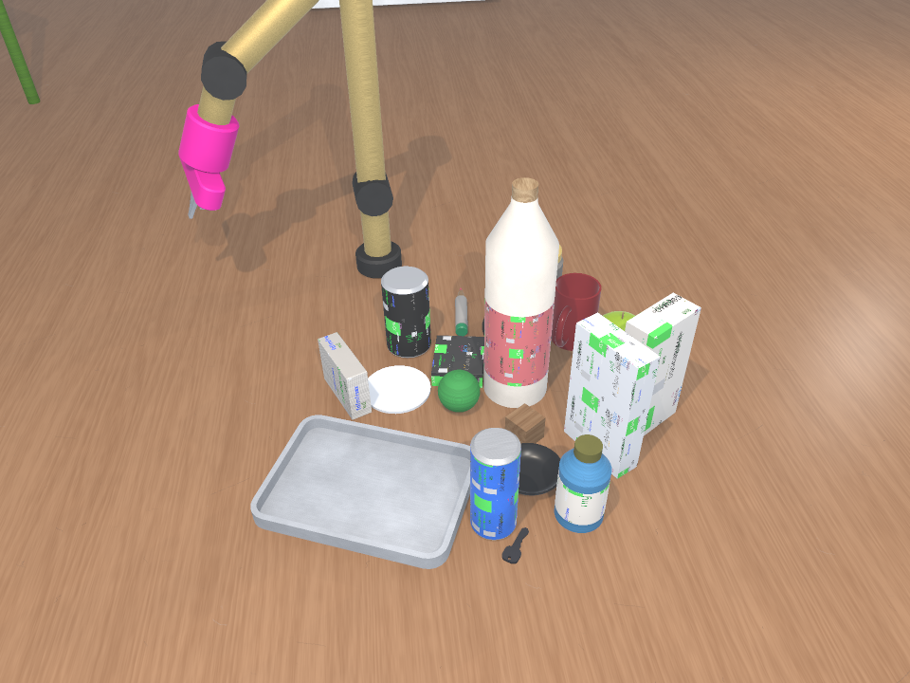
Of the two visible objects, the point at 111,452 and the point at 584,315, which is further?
the point at 584,315

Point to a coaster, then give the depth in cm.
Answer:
(398, 389), 102.3 cm

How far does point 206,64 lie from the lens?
961 millimetres

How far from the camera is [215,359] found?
3.554ft

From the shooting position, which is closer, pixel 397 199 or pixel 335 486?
pixel 335 486

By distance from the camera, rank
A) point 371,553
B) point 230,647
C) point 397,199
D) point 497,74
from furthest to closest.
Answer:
point 497,74 > point 397,199 > point 371,553 > point 230,647

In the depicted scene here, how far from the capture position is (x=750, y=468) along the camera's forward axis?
2.985 feet

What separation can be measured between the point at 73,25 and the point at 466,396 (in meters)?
2.185

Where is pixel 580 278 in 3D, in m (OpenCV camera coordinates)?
(0.184, -0.092, 1.081)

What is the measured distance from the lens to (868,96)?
5.988 ft

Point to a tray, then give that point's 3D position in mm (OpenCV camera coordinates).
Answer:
(368, 490), at (-104, 180, 887)

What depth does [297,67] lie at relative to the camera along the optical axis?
2041mm

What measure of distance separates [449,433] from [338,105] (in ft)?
3.767

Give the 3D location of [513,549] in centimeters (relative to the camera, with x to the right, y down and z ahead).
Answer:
(6.5, 23.1, 81.9)

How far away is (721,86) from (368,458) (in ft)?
4.855

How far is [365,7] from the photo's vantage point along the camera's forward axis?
0.984m

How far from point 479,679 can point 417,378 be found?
17.15 inches

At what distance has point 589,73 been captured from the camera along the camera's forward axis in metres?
1.975

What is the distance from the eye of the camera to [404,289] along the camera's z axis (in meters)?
1.003
